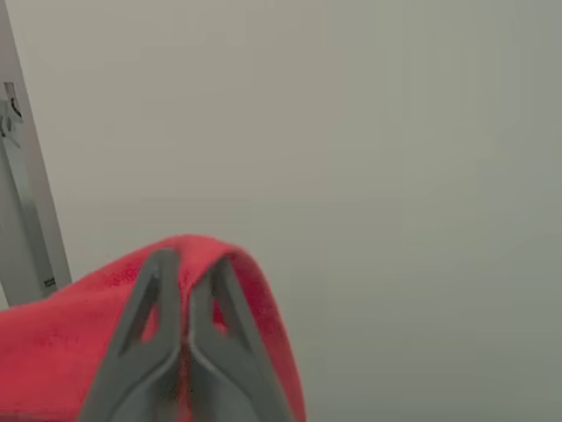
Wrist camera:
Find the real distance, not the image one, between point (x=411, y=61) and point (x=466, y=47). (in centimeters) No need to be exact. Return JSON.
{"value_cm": 3}

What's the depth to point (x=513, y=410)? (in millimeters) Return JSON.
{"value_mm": 579}

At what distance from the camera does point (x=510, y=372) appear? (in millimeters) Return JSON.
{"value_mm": 556}

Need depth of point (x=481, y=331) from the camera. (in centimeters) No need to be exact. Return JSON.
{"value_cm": 54}

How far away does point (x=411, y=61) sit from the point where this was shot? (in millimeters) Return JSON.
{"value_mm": 418}

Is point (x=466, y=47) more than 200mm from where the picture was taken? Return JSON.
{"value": true}

